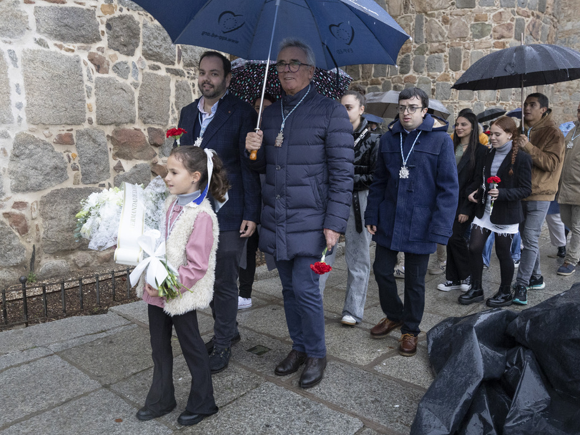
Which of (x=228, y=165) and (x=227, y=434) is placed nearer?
(x=227, y=434)

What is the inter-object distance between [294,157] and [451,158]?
46.1 inches

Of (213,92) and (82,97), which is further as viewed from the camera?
(82,97)

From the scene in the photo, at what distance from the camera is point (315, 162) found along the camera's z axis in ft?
9.34

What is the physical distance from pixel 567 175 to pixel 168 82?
4.65 m

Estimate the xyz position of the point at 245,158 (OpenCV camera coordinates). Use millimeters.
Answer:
(-285, -376, 3078)

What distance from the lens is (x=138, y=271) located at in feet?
7.22

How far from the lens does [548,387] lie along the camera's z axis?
84.7 inches

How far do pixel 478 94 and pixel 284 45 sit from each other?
6877mm

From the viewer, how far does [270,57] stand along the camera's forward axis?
3148 millimetres

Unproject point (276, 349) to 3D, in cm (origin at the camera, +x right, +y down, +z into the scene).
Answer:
(-10, 92, 340)

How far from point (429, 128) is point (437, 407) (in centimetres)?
190

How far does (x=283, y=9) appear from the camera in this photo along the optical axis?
312 cm

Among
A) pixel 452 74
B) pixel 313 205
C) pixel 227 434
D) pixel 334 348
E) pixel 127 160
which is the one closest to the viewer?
pixel 227 434

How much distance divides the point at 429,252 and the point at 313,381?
1174 millimetres

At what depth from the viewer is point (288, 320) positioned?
3121mm

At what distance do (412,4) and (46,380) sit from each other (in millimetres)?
8316

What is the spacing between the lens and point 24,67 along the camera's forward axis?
4358 millimetres

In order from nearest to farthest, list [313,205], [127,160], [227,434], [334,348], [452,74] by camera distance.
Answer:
[227,434] → [313,205] → [334,348] → [127,160] → [452,74]

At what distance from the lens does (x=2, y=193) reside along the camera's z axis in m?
4.36

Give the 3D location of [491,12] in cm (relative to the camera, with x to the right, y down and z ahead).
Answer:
(344, -349, 827)

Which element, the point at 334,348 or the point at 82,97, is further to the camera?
the point at 82,97

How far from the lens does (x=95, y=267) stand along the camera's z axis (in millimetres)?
5092
